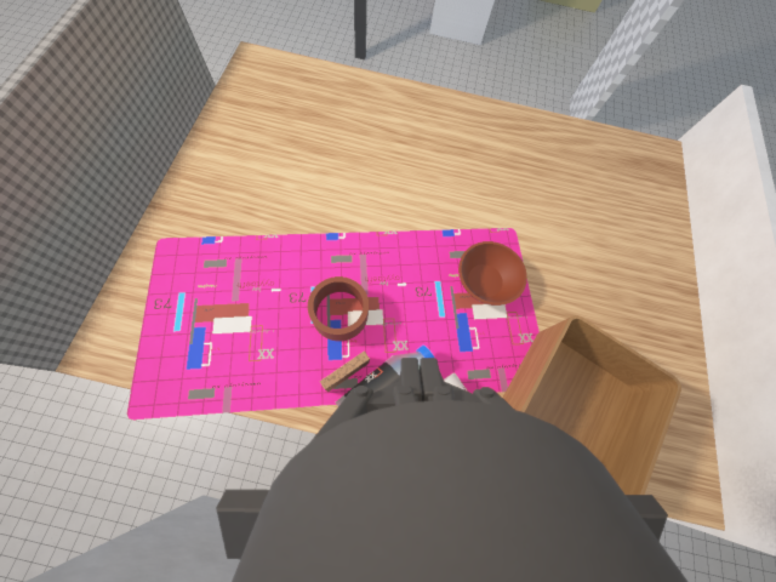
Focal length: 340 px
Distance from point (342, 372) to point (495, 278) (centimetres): 31.6
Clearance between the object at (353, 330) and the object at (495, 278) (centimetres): 15.6
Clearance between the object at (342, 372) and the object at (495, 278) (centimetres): 19.3
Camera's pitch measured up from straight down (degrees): 21
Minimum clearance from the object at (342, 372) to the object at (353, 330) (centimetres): 3.5
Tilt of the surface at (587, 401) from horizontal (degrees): 0
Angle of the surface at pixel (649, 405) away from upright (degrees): 0
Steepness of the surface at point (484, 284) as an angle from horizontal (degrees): 0
